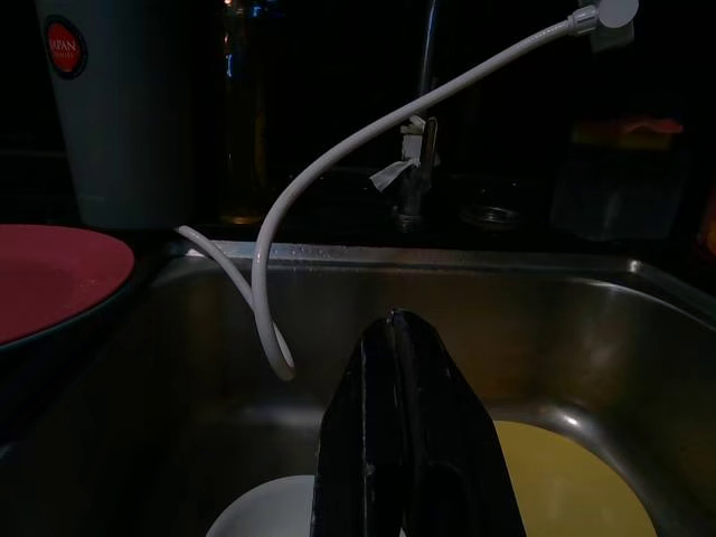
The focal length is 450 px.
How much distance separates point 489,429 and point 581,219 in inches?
20.44

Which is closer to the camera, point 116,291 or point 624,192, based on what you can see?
point 116,291

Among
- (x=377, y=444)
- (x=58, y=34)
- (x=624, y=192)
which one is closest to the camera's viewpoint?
(x=377, y=444)

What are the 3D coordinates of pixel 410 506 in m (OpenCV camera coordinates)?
(0.008, 0.034, 0.063)

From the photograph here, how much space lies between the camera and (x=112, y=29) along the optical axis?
370 mm

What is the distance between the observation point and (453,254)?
0.498m

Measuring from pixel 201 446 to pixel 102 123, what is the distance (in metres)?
0.317

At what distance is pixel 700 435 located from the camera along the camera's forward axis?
0.399m

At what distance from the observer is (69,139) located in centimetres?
41.4

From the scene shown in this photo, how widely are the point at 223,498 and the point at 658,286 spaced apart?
487 mm

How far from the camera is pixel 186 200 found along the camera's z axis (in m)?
0.461

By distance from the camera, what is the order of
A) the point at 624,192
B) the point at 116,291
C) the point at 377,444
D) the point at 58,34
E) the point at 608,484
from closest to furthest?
the point at 377,444 < the point at 116,291 < the point at 58,34 < the point at 608,484 < the point at 624,192

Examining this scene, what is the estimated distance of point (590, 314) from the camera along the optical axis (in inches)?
19.26

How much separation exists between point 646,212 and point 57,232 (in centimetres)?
59.6

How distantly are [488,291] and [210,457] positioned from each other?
330 mm

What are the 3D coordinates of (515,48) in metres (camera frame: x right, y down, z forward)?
(0.132, -0.177, 0.372)

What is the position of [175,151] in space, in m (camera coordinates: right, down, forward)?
(-0.173, -0.107, 0.433)

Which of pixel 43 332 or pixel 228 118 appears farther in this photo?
pixel 228 118

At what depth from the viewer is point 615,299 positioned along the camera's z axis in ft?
1.571

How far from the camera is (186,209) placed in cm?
46.4

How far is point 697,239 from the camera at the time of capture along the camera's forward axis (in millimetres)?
489

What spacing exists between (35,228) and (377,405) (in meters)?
0.394

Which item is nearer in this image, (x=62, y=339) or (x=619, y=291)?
(x=62, y=339)
